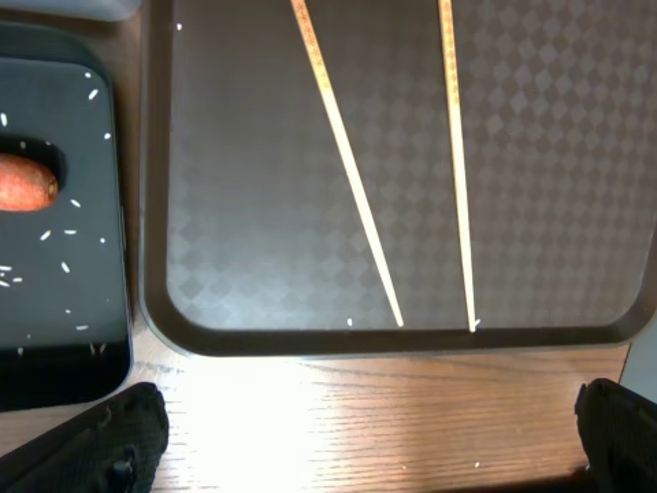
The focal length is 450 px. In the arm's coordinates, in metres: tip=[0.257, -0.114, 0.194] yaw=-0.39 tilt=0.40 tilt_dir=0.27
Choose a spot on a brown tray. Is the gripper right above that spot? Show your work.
Brown tray: pixel (589, 74)
Spot straight below the gripper: (266, 234)
Gap right in the picture ≈ 0.238 m
Gap up in the picture ≈ 0.110 m
Picture right, in the arm's axes = (cos(yaw), sin(yaw)) = (cos(-0.39), sin(-0.39)) = (0.925, -0.380)
Picture up, in the arm's axes = (-sin(yaw), cos(yaw)) = (0.380, 0.925)
Move = gap right × picture right + gap up × picture up = 0.238 × (0.925, -0.380) + 0.110 × (0.380, 0.925) = (0.262, 0.011) m
New position = tip + move = (0.257, -0.114) + (0.262, 0.011) = (0.519, -0.103) m
Length of the move = √(0.262² + 0.011²) = 0.262 m
Lined up (within 0.02 m)? 0.262 ≥ 0.02, so no
